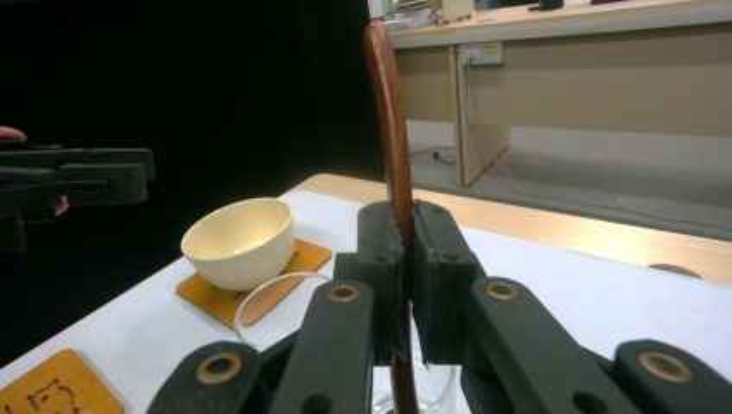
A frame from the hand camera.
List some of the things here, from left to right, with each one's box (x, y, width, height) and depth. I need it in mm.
wooden coaster: [0, 348, 124, 66]; 342 mm
wooden coaster: [176, 240, 155, 89]; 443 mm
cream bowl: [181, 198, 114, 94]; 458 mm
clear glass cup: [233, 273, 97, 79]; 380 mm
beige desk: [297, 174, 435, 109]; 361 mm
beige desk: [392, 0, 340, 185]; 1267 mm
white power outlet: [459, 41, 43, 25]; 1518 mm

